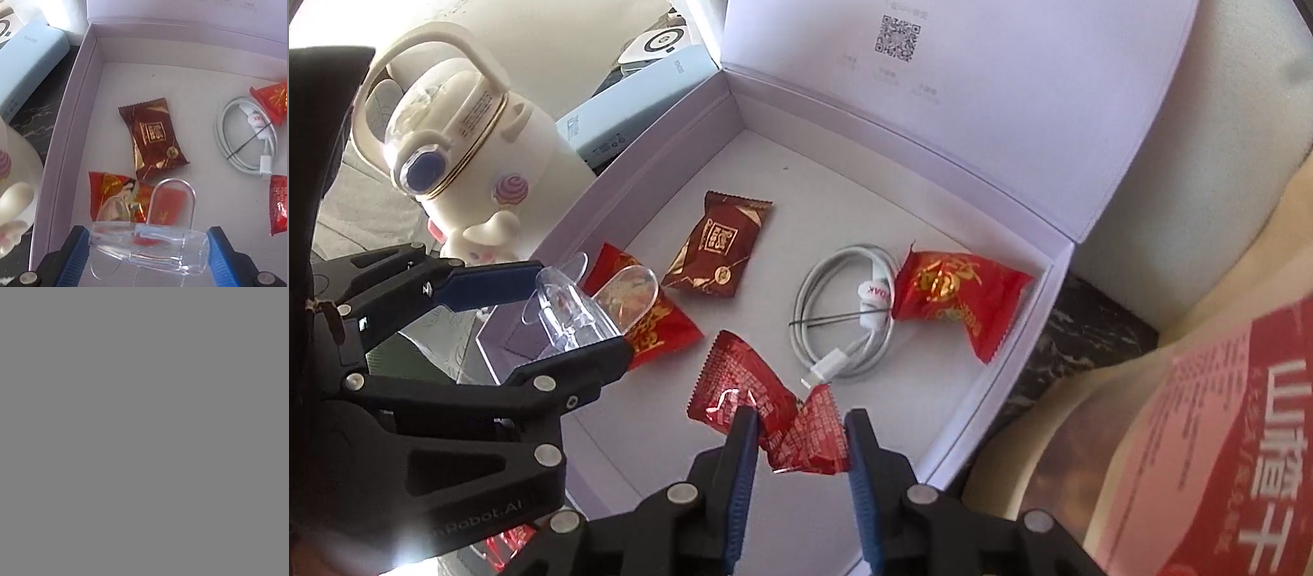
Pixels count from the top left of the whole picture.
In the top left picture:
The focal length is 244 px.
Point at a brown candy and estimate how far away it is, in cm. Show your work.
Position in the image: (152, 139)
Endpoints: (132, 145), (175, 134)
Size in pixels = sqrt((175 - 132)**2 + (145 - 134)**2) = 44 px
True size ~ 3.6 cm
Distance = focal length * true size / size in pixels = 244 * 3.6 / 44 = 20.0 cm
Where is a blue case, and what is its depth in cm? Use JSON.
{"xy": [25, 56], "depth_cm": 20.4}
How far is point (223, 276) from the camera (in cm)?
8.2
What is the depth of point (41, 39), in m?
0.210
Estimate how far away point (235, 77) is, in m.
0.216
